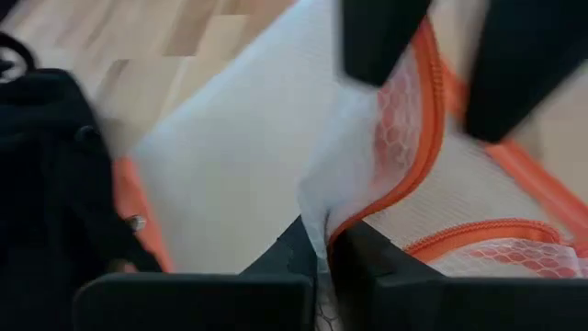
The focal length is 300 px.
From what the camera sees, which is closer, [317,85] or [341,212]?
[341,212]

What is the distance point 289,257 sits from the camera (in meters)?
0.066

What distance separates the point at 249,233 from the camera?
0.626 ft

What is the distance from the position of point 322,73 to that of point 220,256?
0.157 metres

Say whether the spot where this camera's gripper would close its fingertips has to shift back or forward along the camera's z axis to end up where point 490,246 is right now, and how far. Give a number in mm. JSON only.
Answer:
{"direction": "forward", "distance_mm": 47}

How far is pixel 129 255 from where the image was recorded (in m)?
0.166

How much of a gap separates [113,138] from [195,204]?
10.3 centimetres

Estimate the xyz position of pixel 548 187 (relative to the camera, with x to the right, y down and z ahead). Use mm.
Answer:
(146, 11, 171)

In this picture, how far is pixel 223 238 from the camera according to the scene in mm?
193

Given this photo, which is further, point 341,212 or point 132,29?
point 132,29

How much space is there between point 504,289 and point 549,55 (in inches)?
1.78

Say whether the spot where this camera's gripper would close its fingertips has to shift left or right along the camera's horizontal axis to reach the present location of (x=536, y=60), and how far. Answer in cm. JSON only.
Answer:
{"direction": "right", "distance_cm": 3.5}

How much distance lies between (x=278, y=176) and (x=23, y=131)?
0.151m

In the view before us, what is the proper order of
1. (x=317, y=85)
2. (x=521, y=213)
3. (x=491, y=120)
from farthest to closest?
(x=317, y=85), (x=521, y=213), (x=491, y=120)

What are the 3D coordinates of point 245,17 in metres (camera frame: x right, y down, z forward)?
(-0.048, -0.143, 0.281)

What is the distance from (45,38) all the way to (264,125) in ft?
0.949

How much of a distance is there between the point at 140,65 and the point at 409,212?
26.6 centimetres

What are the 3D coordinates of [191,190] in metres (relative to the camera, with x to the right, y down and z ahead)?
(-0.075, 0.016, 0.212)

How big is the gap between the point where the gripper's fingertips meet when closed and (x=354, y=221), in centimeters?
2.6

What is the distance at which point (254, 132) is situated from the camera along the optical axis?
0.224 metres

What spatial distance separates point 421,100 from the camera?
7.5 centimetres

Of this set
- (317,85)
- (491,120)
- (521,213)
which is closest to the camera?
(491,120)

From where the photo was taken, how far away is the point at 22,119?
0.178 m

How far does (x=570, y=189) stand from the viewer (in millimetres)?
168

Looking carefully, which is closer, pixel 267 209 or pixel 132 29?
pixel 267 209

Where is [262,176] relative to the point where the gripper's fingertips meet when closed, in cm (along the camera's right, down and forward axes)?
(-3.4, -1.4, 9.7)

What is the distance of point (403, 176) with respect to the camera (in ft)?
0.256
